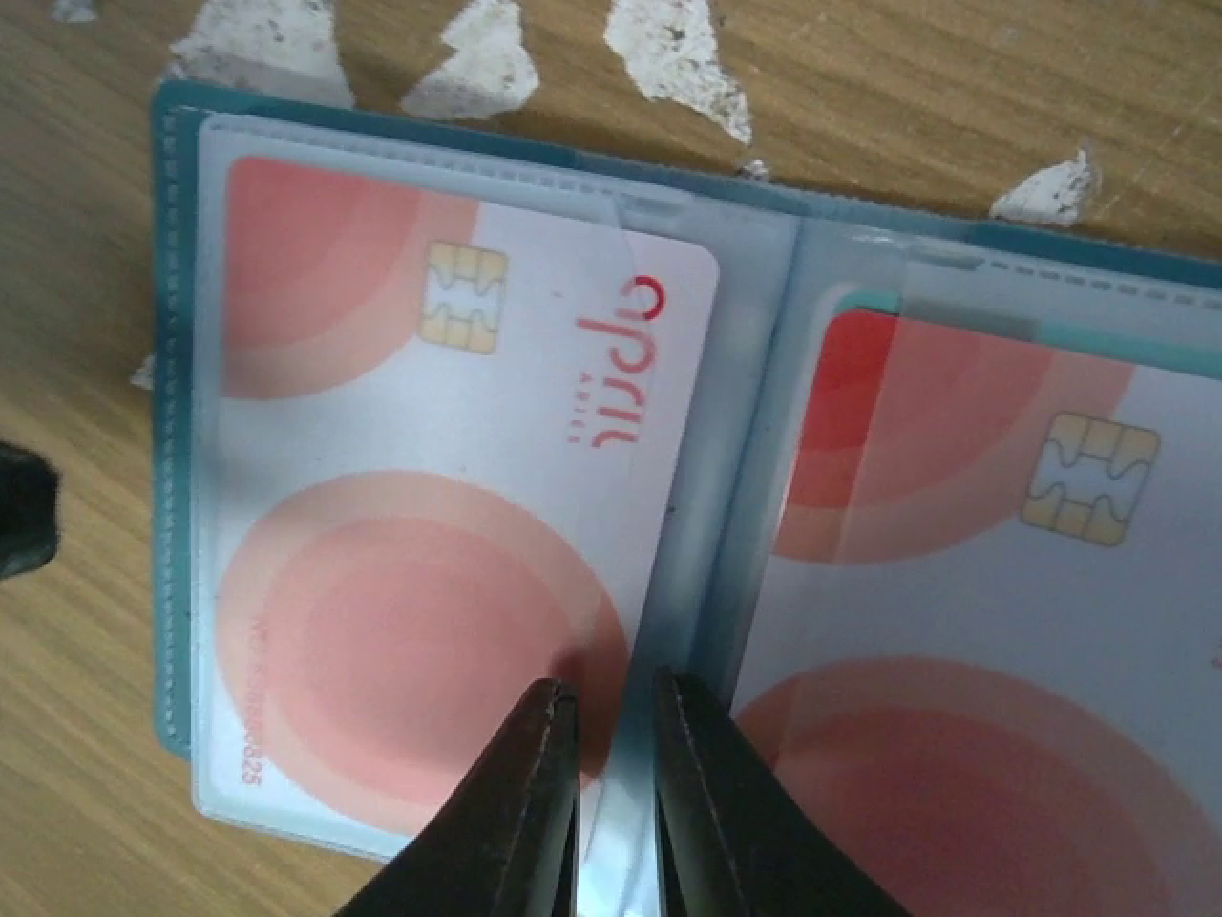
<question>Any idea how wide the card located at <443, 411> is? Use a full sentence.</question>
<answer>The width across the card located at <443, 411> works out to 5.9 cm.</answer>
